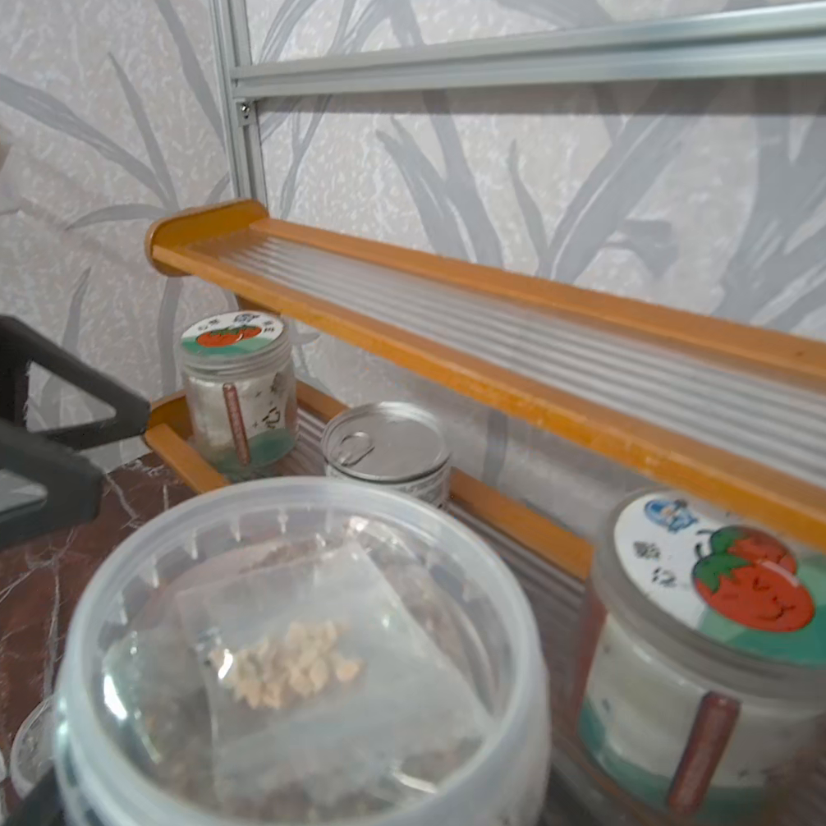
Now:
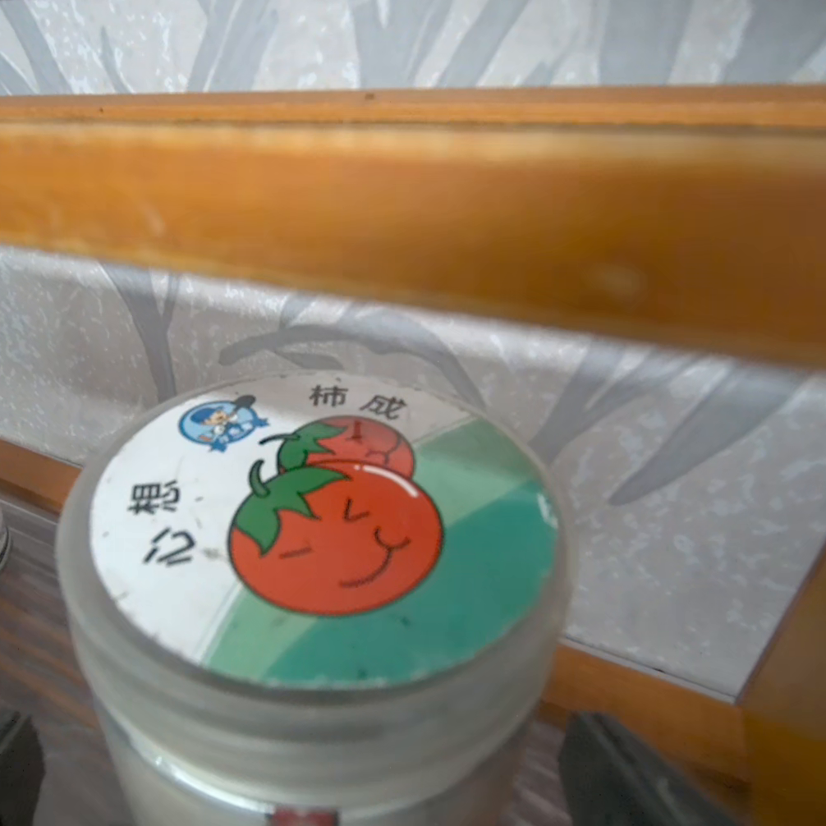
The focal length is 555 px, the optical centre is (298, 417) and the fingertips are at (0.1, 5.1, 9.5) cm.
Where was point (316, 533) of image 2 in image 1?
[740, 590]
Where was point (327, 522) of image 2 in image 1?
[744, 587]
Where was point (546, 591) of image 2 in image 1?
out of view
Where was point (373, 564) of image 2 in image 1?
[774, 612]
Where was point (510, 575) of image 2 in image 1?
out of view
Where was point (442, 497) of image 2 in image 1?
[813, 590]
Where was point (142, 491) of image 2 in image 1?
[639, 546]
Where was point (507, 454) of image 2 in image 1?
out of view
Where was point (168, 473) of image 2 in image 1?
[649, 539]
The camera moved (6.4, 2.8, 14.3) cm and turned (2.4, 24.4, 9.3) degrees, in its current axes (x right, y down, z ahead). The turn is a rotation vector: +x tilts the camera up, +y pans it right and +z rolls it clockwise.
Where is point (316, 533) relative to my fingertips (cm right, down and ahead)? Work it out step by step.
Match in image 1: (740, 590)
Lens distortion: small
Corrected for the turn = (740, 590) rotated by (-2.4, -24.4, -9.3) degrees = (459, 535)
Parallax in x = 459 − 316 = 143 px
Pixels from centre = 459 − 298 = 161 px
Depth = (focal length × move right − pixels from centre × move ahead) ÷ parallax = (555 × 6.4 − 161 × 14.3) ÷ 143 = (3552 − 2302.3) ÷ 143 = 1249.7 ÷ 143 = 8.7 cm
Right of the camera = (x − centre x) × depth ÷ focal length = (316 − 298) × 8.7 ÷ 555 = 0.3 cm
Down from the camera = (y − centre y) × depth ÷ focal length = (533 − 417) × 8.7 ÷ 555 = 1.8 cm
Offset = (right, down, depth) − fingertips = (0.3, 1.8, 8.7) − (0.1, 5.1, 9.5) = (0.2, -3.3, -0.8) cm
Between the fingers? no
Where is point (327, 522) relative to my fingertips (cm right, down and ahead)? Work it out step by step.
Match in image 1: (744, 587)
Lens distortion: small
Corrected for the turn = (744, 587) rotated by (-2.4, -24.4, -9.3) degrees = (461, 532)
Parallax in x = 461 − 327 = 134 px
Pixels from centre = 461 − 298 = 163 px
Depth = (focal length × move right − pixels from centre × move ahead) ÷ parallax = (555 × 6.4 − 163 × 14.3) ÷ 134 = (3552 − 2330.9) ÷ 134 = 1221.1 ÷ 134 = 9.1 cm
Right of the camera = (x − centre x) × depth ÷ focal length = (327 − 298) × 9.1 ÷ 555 = 0.5 cm
Down from the camera = (y − centre y) × depth ÷ focal length = (522 − 417) × 9.1 ÷ 555 = 1.7 cm
Offset = (right, down, depth) − fingertips = (0.5, 1.7, 9.1) − (0.1, 5.1, 9.5) = (0.4, -3.4, -0.4) cm
Between the fingers? no
